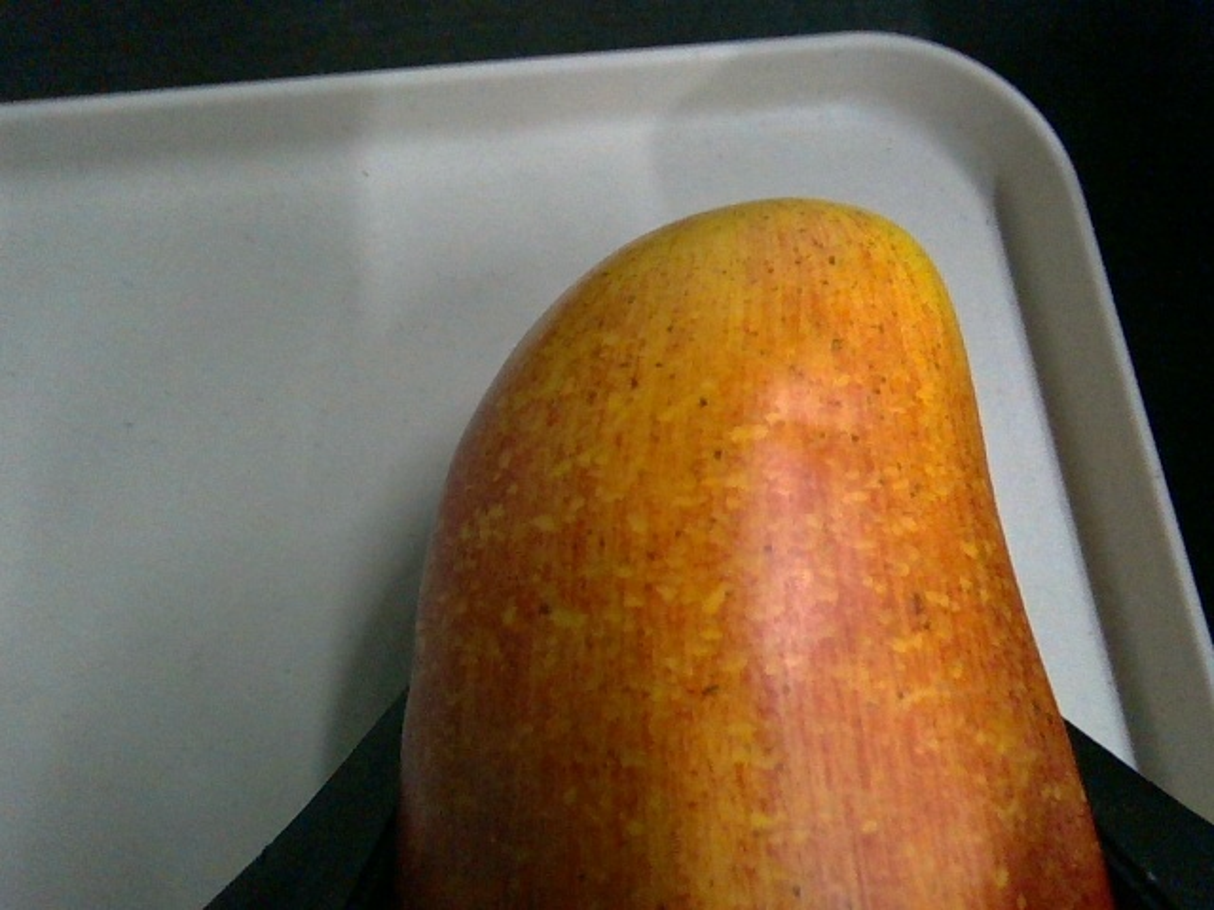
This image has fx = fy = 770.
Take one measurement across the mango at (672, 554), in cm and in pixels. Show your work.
Real span ≈ 4.9 cm
Endpoints: (431, 554), (1008, 554)
Span in the image = 1008 − 431 = 577 px
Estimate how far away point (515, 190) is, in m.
0.133
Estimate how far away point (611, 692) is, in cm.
5.3
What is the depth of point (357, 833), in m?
0.065
